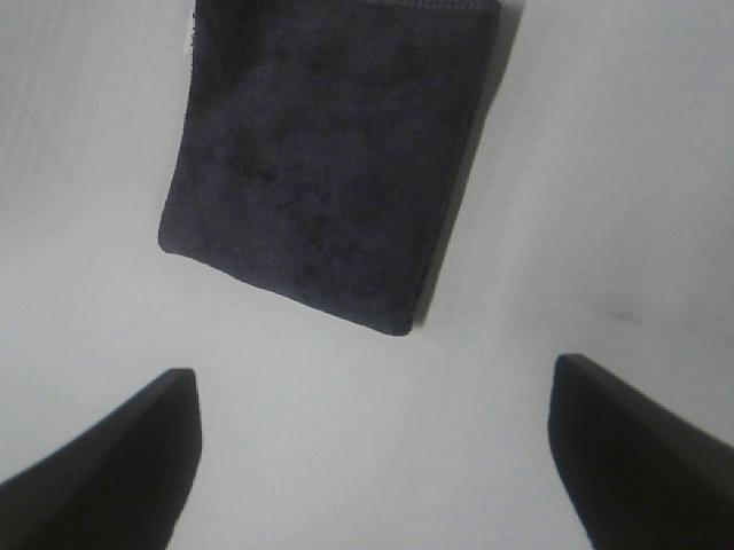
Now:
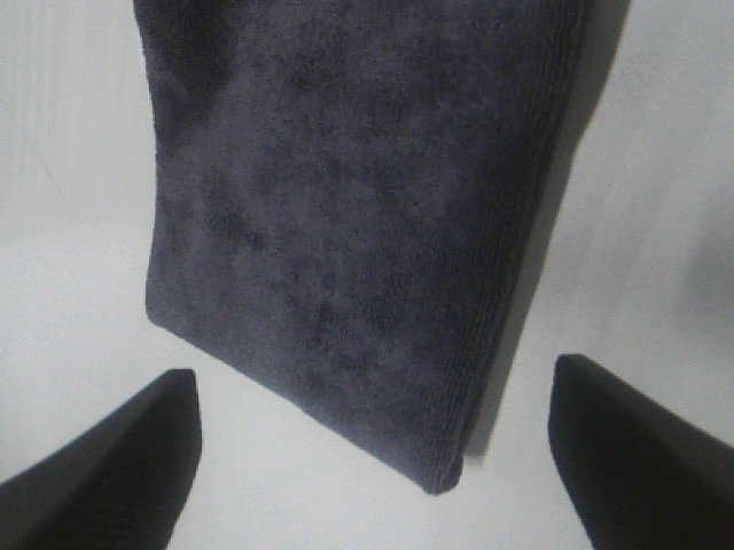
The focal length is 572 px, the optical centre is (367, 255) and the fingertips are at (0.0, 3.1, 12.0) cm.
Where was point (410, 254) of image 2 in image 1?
[387, 175]
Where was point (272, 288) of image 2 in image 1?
[277, 208]
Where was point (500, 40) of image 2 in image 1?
[449, 46]
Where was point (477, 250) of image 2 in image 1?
[432, 168]
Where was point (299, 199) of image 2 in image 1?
[306, 144]
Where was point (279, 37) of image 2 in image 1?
[301, 37]
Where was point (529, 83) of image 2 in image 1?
[465, 70]
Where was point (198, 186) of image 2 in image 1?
[223, 136]
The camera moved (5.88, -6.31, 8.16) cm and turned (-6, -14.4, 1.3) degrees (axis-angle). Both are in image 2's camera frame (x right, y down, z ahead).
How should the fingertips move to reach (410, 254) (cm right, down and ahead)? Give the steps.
Match in image 1: (387, 175)
Lens distortion: small
Without the rotation = (387, 175) rotated by (6, 14.4, -1.3) degrees = (535, 106)
Disparity in y = 106 - 254 = -148 px
Pixels from centre = 106 - 255 = -149 px
Depth = (focal length * move down - pixels from centre * move ahead) / disparity = (572 * (-6.31) - (-149) * 8.16) / (-148) = (-3609.32 - (-1215.84)) / (-148) = -2393.48 / (-148) = 16.2 cm
Right of the camera = (x - centre x) * depth / focal length = (410 - 367) * 16.2 / 572 = 1.2 cm
Down from the camera = (y - centre y) * depth / focal length = (254 - 255) * 16.2 / 572 = 0.0 cm
Offset = (right, down, depth) - fingertips = (1.2, 0.0, 16.2) - (0.0, 3.1, 12.0) = (1.2, -3.1, 4.2) cm
Would the fingertips close on that exact spot? no
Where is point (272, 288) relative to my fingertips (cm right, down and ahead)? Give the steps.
Match in image 1: (277, 208)
Lens distortion: small
Without the rotation = (277, 208) rotated by (6, 14.4, -1.3) degrees = (420, 148)
Disparity in x = 420 - 272 = 148 px
Pixels from centre = 420 - 367 = 53 px
Depth = (focal length * move right - pixels from centre * move ahead) / disparity = (572 * 5.88 - 53 * 8.16) / 148 = (3363.36 - 432.48) / 148 = 2930.88 / 148 = 19.8 cm
Right of the camera = (x - centre x) * depth / focal length = (272 - 367) * 19.8 / 572 = -3.3 cm
Down from the camera = (y - centre y) * depth / focal length = (288 - 255) * 19.8 / 572 = 1.1 cm
Offset = (right, down, depth) - fingertips = (-3.3, 1.1, 19.8) - (0.0, 3.1, 12.0) = (-3.3, -2.0, 7.8) cm
Would the fingertips close on that exact spot? no
